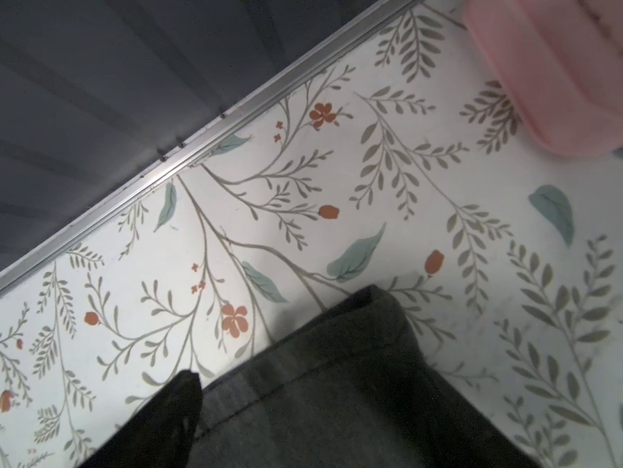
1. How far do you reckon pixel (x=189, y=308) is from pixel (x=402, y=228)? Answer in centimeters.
I get 11.4 centimeters.
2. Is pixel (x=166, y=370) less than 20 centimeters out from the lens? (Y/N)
Y
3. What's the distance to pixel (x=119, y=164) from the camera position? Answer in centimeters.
The camera is 20.0 centimeters from pixel (x=119, y=164).
